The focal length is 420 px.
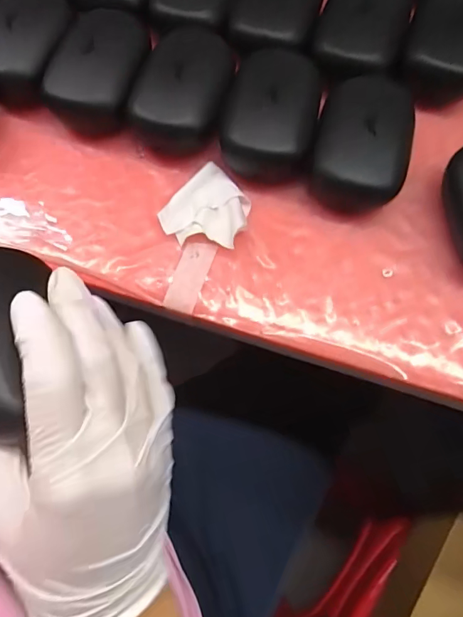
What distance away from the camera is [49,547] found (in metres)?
0.154

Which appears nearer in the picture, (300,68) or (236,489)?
(300,68)

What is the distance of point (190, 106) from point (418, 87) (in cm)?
14.5

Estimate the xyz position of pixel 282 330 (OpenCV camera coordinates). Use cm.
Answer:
(3.0, 1.3, 24.7)

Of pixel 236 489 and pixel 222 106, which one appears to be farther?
pixel 236 489

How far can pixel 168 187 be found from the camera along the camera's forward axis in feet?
0.917

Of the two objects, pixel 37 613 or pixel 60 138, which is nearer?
pixel 37 613

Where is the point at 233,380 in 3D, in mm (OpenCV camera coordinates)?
(2, 89, 517)

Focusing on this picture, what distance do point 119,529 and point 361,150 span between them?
0.755 feet

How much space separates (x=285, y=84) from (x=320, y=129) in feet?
0.121

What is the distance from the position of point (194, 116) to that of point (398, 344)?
0.616 feet

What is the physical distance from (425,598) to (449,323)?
0.344m

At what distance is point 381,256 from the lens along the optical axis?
0.260 metres

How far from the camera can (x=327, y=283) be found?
25.5cm

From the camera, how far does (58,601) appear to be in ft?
0.524

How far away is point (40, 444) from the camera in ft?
0.495

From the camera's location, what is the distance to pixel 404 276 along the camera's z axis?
0.257 m

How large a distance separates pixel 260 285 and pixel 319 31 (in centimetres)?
17.6

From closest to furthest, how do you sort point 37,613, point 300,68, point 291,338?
1. point 37,613
2. point 291,338
3. point 300,68

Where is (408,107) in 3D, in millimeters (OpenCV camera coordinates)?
(111, -125, 261)

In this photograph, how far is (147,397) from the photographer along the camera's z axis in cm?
19.4

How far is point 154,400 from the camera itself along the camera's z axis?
0.197 m

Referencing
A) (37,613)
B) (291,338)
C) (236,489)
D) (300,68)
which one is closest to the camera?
(37,613)
